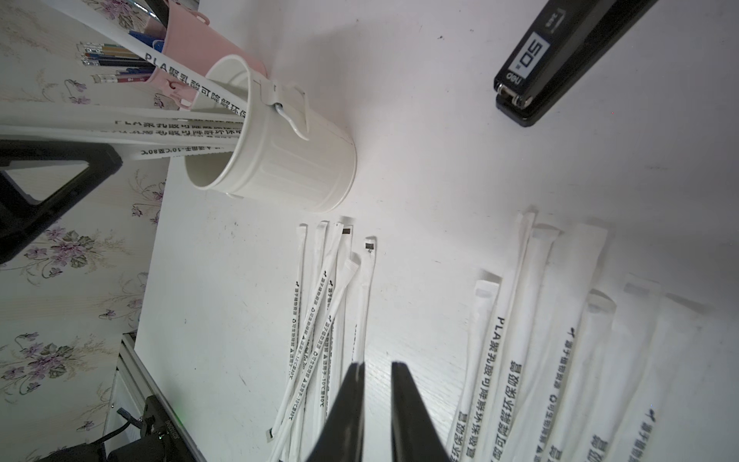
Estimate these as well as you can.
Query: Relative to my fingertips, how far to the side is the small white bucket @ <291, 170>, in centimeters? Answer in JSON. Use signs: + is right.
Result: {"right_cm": -6.6}
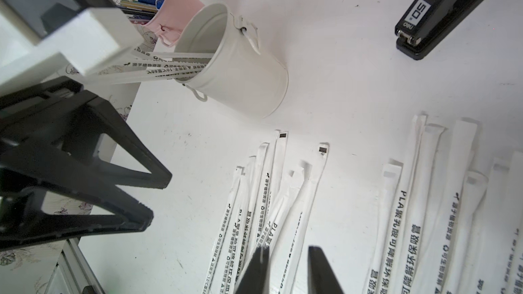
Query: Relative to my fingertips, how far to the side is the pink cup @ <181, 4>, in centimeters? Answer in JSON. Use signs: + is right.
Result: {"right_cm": -16.7}
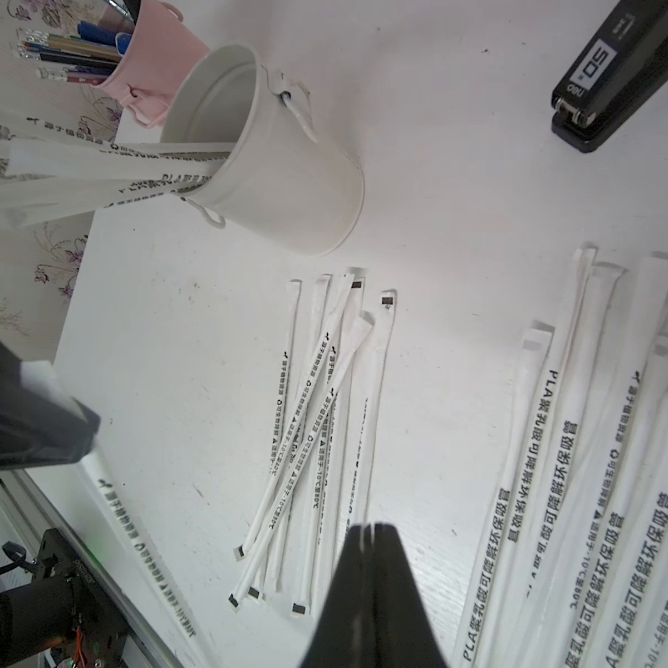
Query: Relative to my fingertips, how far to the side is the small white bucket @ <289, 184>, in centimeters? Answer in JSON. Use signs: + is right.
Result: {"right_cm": -5.1}
